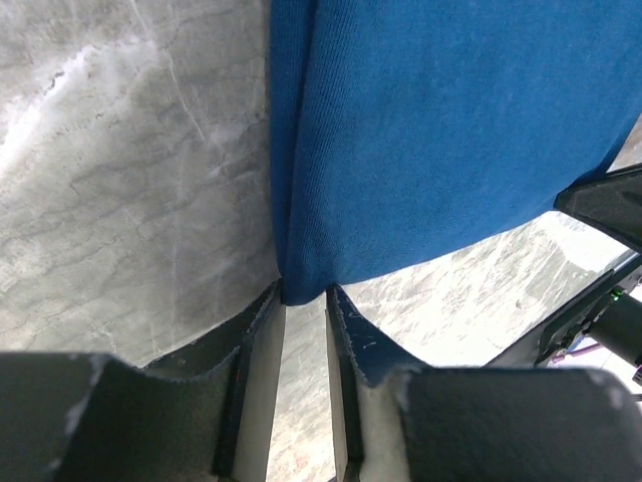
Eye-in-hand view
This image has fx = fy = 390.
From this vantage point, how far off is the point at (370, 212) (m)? 0.142 meters
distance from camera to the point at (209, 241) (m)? 0.124 meters
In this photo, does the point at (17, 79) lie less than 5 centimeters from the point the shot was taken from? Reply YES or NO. NO
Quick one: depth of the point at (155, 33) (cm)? 8.6 centimeters
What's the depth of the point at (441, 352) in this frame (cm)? 28.2 centimeters
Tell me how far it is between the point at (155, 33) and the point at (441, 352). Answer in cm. 26.3 centimeters
